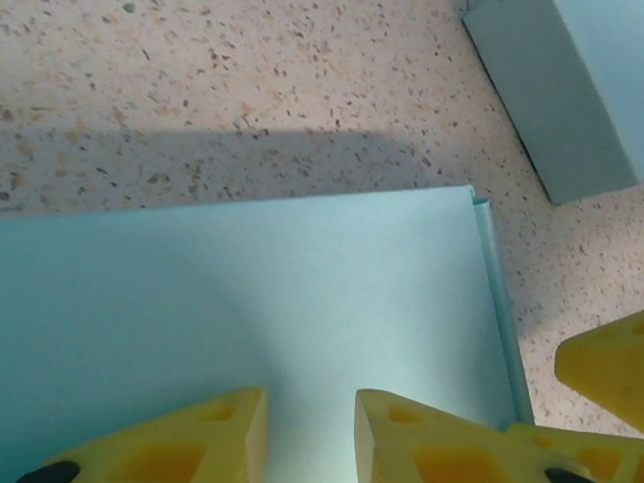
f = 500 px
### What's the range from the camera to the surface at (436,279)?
approximately 14.2cm

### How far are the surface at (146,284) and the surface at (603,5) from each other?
approximately 23.4cm

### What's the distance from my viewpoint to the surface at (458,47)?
approximately 22.8cm

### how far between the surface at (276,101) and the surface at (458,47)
approximately 10.8cm

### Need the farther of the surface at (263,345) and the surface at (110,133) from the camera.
the surface at (110,133)

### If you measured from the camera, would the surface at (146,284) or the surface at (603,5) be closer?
the surface at (146,284)

